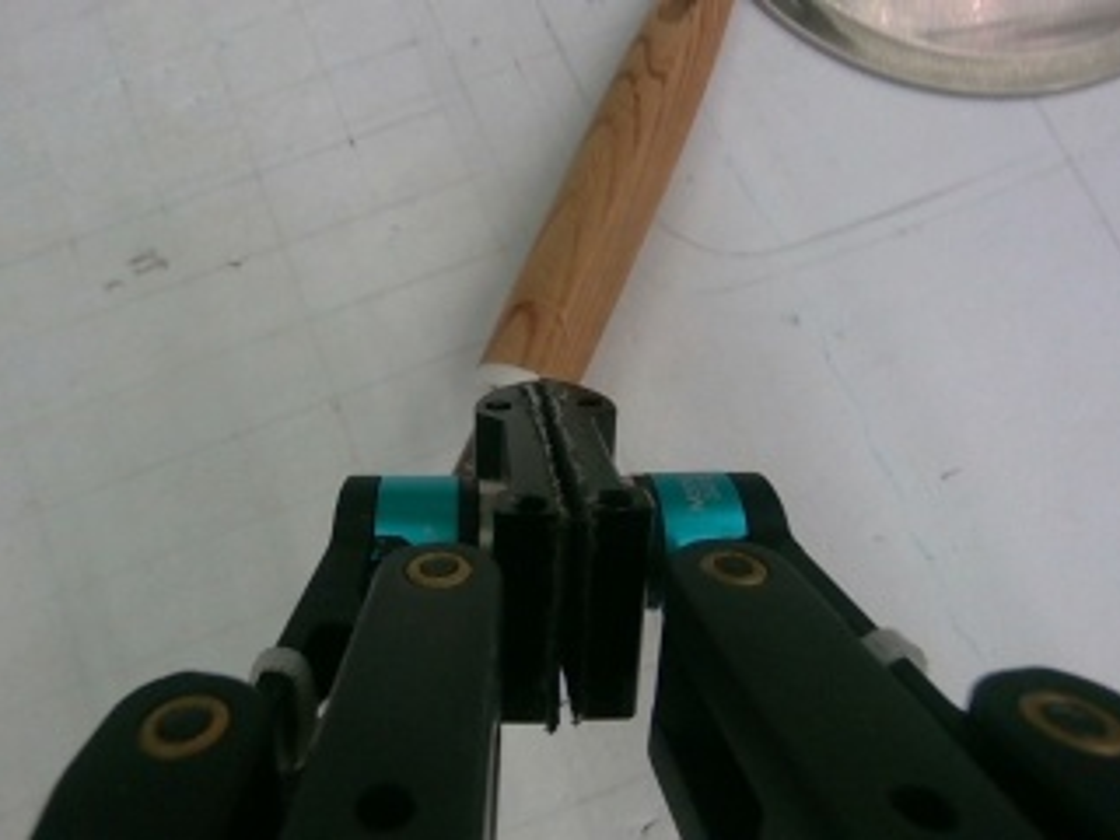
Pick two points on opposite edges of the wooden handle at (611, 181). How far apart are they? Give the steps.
Actual size: about 1.9 cm
Opposite edges: (572, 164), (655, 202)
Apparent size = sqrt((655 - 572)^2 + (202 - 164)^2) = 91 px
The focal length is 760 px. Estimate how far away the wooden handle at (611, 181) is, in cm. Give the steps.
Distance = focal length * actual size / apparent size = 760 * 1.9 / 91 = 15.9 cm
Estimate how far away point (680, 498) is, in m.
0.075
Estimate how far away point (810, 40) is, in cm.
18.1
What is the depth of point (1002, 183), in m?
0.173
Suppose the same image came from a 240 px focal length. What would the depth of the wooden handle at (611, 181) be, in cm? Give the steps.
Distance = focal length * actual size / apparent size = 240 * 1.9 / 91 = 5.0 cm
